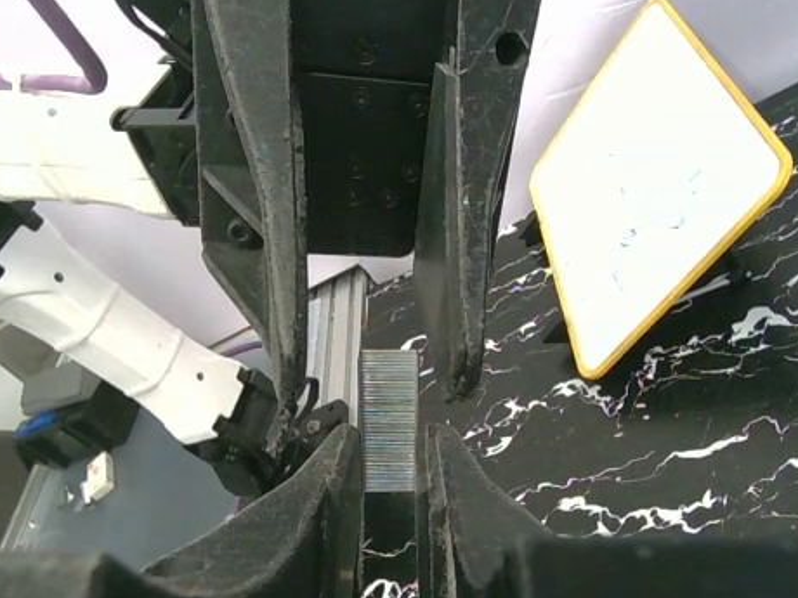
Query: How long is it, the grey staple strip seen at x=387, y=371, in centimeters? Say it as you would aloud.
Result: three centimetres
Query: Estimate how far from the lens the grey staple strip seen at x=387, y=371 is. Use centimeters. Say it as you would aloud.
Result: fifteen centimetres
